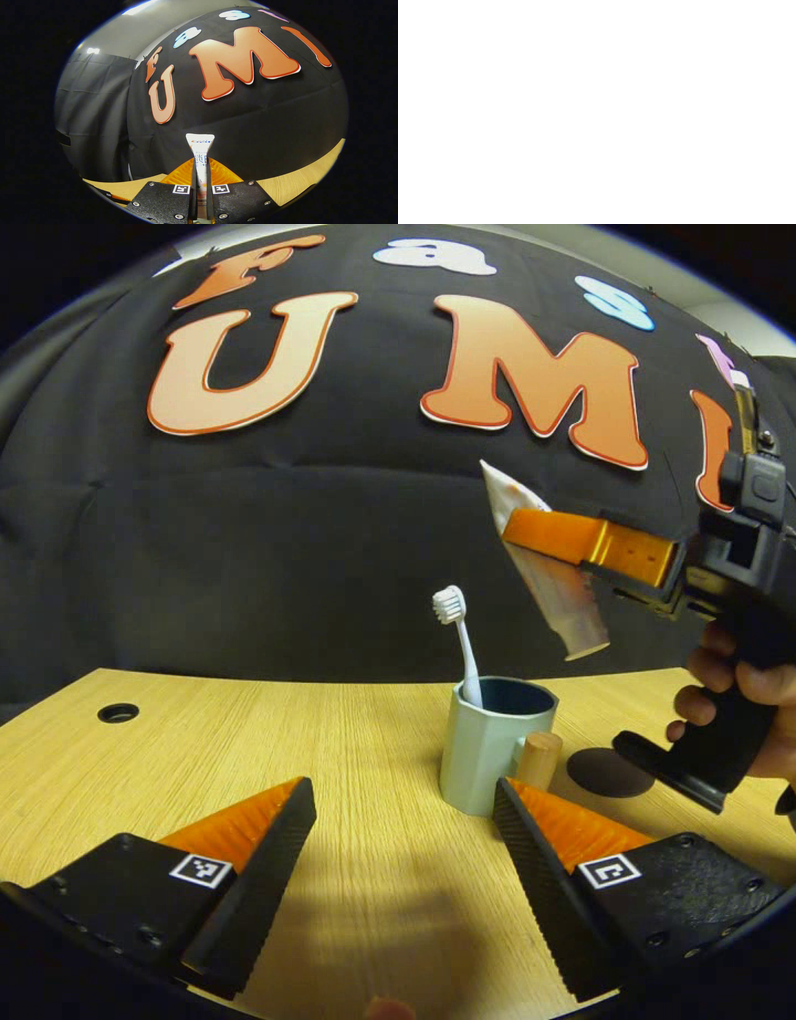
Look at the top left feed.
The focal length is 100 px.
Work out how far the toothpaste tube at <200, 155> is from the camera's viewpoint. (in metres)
It's 0.133m away.
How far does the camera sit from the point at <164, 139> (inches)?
Around 19.4in.
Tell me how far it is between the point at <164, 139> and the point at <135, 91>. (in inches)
About 22.8in.
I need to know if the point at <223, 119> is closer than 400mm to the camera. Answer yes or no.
yes
